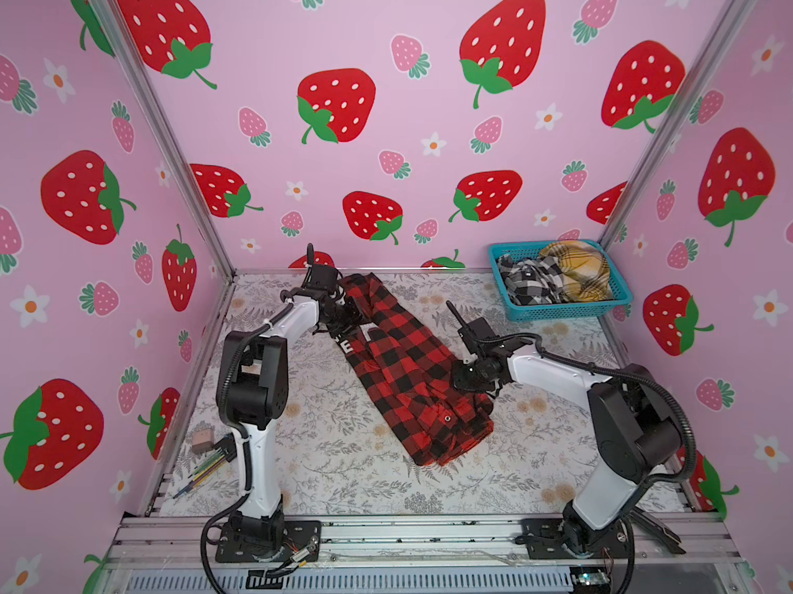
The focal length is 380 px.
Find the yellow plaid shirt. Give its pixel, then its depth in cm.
(585, 271), 108.8 cm
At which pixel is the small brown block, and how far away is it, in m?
(202, 439), 0.864 m
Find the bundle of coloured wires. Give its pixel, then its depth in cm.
(204, 472), 82.9 cm
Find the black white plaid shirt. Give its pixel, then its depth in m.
(528, 281), 1.071 m
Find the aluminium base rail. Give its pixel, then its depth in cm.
(144, 555), 74.1 cm
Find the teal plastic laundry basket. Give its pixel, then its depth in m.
(539, 279), 1.086 m
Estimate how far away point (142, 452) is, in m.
0.874
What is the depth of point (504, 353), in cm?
67.7
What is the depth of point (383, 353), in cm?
98.9
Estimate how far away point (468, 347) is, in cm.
80.2
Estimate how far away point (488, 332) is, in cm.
76.6
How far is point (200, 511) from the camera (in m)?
0.794
